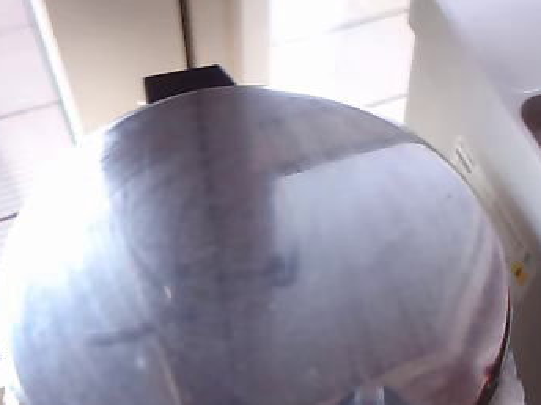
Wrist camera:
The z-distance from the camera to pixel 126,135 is 18.2 in.
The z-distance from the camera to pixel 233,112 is 18.7 in.
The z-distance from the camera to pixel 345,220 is 16.7 in.
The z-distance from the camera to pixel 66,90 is 24.2 in.
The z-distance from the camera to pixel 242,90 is 19.2 in.
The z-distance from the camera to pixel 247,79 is 26.5 in.
